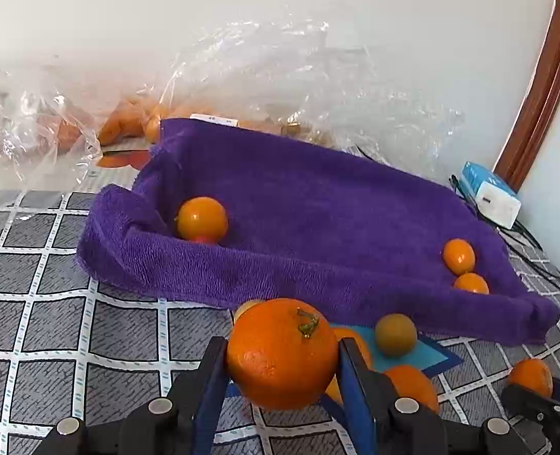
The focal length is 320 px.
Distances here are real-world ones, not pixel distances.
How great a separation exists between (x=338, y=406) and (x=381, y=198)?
260 millimetres

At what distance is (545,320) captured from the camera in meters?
0.21

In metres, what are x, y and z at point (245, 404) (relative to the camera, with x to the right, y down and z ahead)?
(-0.016, 0.081, 0.130)

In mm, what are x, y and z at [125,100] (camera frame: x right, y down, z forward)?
(-189, -161, 337)

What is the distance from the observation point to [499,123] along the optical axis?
1.781ft

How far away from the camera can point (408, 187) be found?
1.190 feet

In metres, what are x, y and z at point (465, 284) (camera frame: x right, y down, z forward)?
(0.151, 0.042, 0.224)

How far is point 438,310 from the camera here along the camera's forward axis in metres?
0.19

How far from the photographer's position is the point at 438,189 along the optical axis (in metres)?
0.37

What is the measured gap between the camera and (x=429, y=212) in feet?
1.18

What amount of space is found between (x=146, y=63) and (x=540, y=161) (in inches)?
30.44

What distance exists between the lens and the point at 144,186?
19.2cm

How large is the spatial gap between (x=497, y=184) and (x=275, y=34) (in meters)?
0.42

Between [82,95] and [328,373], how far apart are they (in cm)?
34.8

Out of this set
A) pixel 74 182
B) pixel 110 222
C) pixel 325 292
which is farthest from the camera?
pixel 74 182

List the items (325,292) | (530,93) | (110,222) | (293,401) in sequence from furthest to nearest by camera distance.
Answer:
1. (530,93)
2. (325,292)
3. (110,222)
4. (293,401)

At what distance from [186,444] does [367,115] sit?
1.428ft

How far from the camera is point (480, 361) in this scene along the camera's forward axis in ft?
0.62

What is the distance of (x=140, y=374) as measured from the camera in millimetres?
129

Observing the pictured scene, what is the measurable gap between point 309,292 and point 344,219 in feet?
0.43

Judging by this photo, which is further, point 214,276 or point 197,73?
point 197,73

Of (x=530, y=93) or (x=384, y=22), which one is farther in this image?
(x=530, y=93)

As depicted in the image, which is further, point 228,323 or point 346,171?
point 346,171
